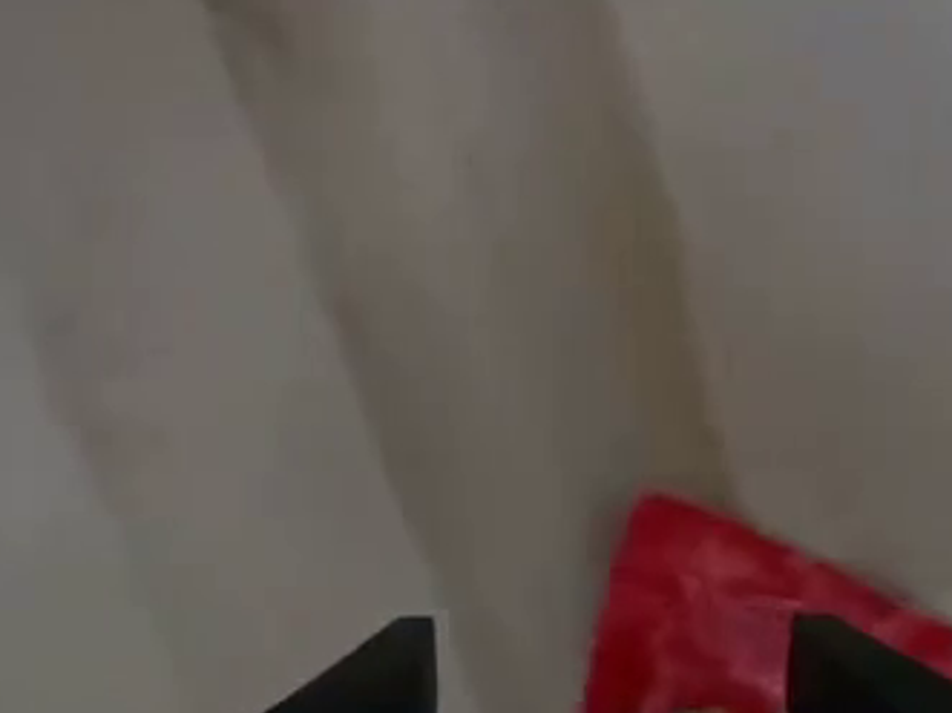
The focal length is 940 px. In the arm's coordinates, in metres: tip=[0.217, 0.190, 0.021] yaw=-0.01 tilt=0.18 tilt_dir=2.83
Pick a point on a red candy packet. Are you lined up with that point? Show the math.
Red candy packet: pixel (711, 656)
Where the gripper would land: (608, 576)
Gap right in the image ≈ 0.015 m
Gap up in the image ≈ -0.009 m
Image right, in the arm's axes = (cos(yaw), sin(yaw)) = (cos(-0.01), sin(-0.01)) = (1.000, -0.010)
Image up, in the arm's axes = (-sin(yaw), cos(yaw)) = (0.010, 1.000)
Move = gap right * image right + gap up * image up = 0.015 * (1.000, -0.010) + (-0.009) * (0.010, 1.000) = (0.015, -0.009) m
Goal = tip + move = (0.217, 0.190) + (0.015, -0.009) = (0.232, 0.181) m
Distance to move = sqrt(0.015^2 + (-0.009)^2) = 0.017 m
Lined up (within 0.02 m)? 0.017 < 0.02, so yes
